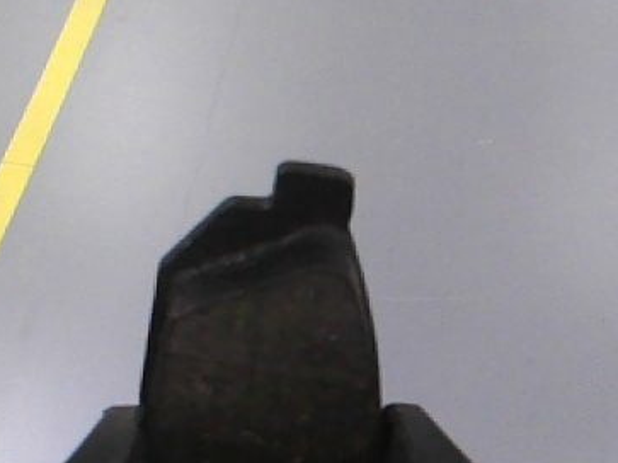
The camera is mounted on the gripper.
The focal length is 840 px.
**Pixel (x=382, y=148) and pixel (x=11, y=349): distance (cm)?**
Around 65.8 centimetres

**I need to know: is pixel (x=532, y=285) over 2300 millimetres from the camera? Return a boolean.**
False

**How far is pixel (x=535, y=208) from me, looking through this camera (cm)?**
Around 133.6 centimetres

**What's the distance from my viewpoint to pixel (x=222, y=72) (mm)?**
Around 1459 millimetres

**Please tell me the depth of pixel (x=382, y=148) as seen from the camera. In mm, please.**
Around 1388 millimetres

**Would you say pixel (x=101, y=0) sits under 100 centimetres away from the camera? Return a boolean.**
False

